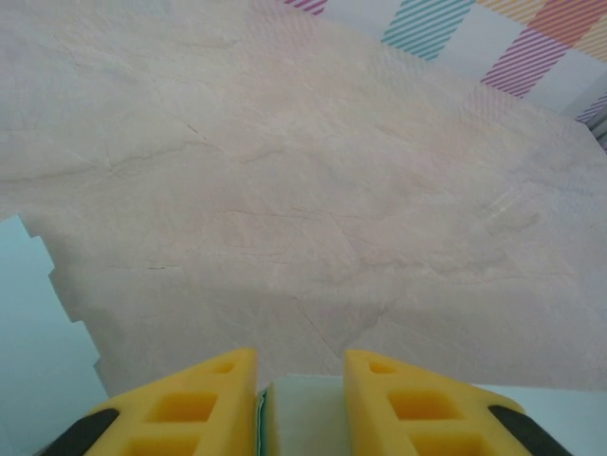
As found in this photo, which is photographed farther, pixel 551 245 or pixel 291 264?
pixel 551 245

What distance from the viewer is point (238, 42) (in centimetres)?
35.6

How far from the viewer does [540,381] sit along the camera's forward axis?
259mm

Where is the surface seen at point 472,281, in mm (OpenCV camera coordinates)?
(137, 41, 290)

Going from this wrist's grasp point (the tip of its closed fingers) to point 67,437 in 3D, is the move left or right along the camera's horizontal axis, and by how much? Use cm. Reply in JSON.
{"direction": "left", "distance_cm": 3.6}

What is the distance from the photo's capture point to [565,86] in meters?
0.569

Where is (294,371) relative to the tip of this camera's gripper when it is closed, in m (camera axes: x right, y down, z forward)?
(-0.003, 0.041, 0.106)

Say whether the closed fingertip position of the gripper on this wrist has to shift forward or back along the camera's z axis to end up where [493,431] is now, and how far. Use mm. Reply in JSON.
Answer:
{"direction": "back", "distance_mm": 36}

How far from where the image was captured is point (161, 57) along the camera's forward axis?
30.2 centimetres

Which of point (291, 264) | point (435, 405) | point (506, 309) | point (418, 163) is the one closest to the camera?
point (435, 405)

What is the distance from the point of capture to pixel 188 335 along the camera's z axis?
18.9 centimetres

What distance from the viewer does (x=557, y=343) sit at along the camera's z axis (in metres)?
0.288

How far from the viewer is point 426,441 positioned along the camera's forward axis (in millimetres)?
58

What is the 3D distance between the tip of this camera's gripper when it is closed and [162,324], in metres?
0.118

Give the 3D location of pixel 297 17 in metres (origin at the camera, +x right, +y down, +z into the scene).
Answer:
(-0.001, -0.246, 0.430)

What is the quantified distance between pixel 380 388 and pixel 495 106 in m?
0.537

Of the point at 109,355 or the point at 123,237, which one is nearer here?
the point at 109,355

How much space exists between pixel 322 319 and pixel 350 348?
23 mm

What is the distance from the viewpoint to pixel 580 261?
1.200 feet

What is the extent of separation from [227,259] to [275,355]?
6.2cm

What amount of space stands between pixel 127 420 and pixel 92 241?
161 millimetres

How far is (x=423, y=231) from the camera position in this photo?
30.2 cm

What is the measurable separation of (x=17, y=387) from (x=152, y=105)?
194mm

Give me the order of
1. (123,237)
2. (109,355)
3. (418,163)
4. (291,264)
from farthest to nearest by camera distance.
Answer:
1. (418,163)
2. (291,264)
3. (123,237)
4. (109,355)

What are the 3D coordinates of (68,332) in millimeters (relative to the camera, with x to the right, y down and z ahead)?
(-94, 42, 151)

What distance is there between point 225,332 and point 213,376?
12.5 cm
